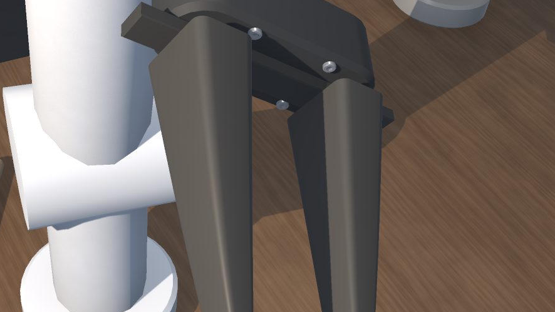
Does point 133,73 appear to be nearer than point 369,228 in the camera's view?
No

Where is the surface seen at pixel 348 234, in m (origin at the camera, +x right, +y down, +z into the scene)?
(0.023, 0.026, 0.264)

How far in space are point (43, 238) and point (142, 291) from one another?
0.130 metres

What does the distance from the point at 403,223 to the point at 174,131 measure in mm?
554

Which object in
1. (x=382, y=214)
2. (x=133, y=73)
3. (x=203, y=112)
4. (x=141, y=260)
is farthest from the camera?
(x=382, y=214)

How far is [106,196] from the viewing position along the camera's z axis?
1.677 feet

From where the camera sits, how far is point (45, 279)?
642 millimetres

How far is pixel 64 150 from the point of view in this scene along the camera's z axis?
0.489m

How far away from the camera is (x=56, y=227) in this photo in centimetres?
56.0

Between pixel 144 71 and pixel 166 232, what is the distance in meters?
0.313

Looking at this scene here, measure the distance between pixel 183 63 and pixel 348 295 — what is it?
0.091 meters

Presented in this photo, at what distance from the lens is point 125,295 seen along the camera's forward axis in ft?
2.022

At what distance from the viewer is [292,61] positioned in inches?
11.46

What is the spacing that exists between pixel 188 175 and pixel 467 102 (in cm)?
73.2

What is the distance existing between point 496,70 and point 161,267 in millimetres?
523

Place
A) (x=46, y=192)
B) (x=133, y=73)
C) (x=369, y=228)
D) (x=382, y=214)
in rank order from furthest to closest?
(x=382, y=214) → (x=46, y=192) → (x=133, y=73) → (x=369, y=228)

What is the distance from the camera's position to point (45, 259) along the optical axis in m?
0.656

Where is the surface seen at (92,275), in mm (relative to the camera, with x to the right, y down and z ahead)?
(-135, 87, 584)

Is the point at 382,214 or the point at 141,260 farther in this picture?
the point at 382,214

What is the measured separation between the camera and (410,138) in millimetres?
873

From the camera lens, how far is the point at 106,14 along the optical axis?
0.394 metres

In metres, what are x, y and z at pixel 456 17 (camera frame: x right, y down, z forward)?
(0.229, -0.177, 1.021)

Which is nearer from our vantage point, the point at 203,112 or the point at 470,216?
the point at 203,112
